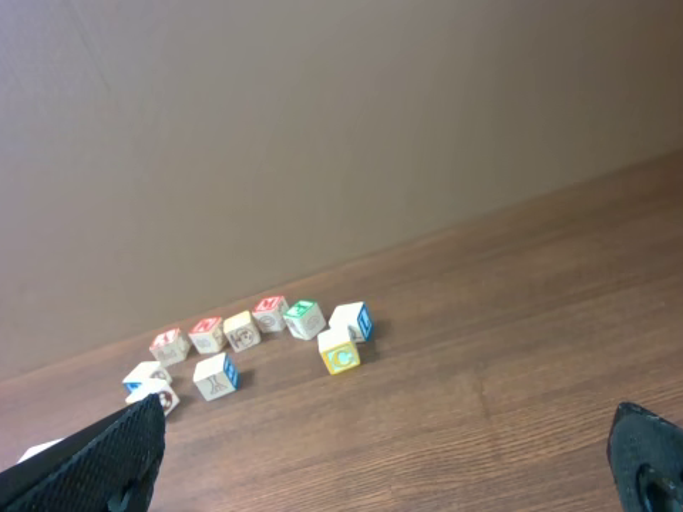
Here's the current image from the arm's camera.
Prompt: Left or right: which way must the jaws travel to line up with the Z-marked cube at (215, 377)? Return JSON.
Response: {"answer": "left"}

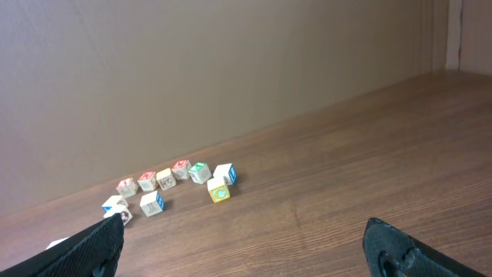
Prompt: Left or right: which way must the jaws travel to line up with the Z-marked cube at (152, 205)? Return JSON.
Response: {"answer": "left"}

